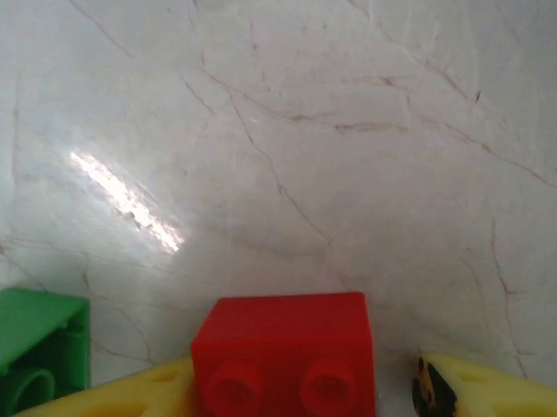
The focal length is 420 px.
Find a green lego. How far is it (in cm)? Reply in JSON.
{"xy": [33, 334], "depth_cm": 7.7}
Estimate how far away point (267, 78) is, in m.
0.078
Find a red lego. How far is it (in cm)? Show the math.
Location: (284, 361)
Opposite edges: (197, 389), (374, 381)
Size in the image = sqrt((374 - 197)^2 + (389 - 381)^2) = 177 px
Physical size: about 3.1 cm
Depth = focal length * physical size / size in the image = 420 * 3.1 / 177 = 7.4 cm
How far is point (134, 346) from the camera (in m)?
0.094
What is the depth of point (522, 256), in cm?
8.4
